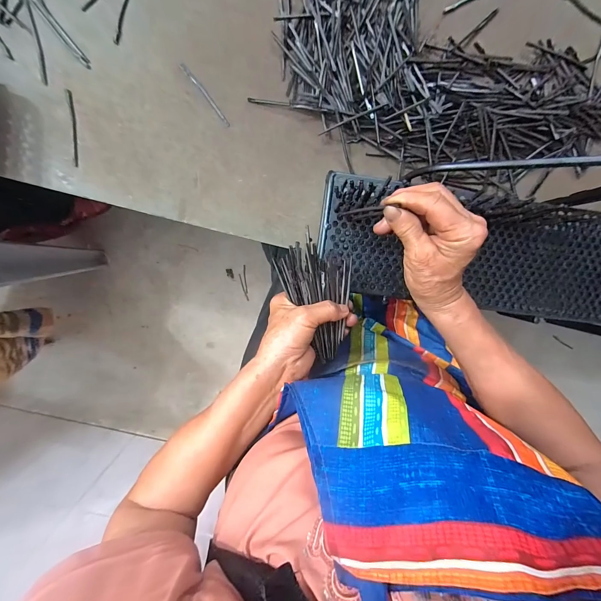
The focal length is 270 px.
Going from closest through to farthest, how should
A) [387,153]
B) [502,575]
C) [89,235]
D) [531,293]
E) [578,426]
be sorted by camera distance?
[502,575], [578,426], [531,293], [387,153], [89,235]

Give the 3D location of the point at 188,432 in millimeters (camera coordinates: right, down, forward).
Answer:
(-119, 140, 290)

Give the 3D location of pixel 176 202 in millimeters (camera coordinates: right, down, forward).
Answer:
(-183, -145, 406)

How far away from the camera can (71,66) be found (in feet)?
1.216

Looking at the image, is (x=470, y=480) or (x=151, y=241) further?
(x=151, y=241)

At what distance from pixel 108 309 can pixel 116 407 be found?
0.391 m

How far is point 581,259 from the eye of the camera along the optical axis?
358mm

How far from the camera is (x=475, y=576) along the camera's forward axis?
4.91 inches

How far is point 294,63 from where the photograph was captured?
14.97 inches

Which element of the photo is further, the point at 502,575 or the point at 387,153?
the point at 387,153

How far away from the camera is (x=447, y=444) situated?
0.177 metres

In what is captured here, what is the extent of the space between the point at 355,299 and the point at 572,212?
31.8cm

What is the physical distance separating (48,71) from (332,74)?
0.386m

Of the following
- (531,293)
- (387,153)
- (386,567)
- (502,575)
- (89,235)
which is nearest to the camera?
(502,575)

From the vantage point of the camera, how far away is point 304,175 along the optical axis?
40.5cm

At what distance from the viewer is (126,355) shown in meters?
1.039

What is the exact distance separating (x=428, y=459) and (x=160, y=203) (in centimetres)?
44.1

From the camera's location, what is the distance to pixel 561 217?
352 mm

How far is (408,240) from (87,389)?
49.81 inches

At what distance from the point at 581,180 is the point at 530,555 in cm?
55.0

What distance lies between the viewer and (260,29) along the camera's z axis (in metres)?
0.372

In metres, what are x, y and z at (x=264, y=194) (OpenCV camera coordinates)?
(-0.054, -0.157, 0.407)
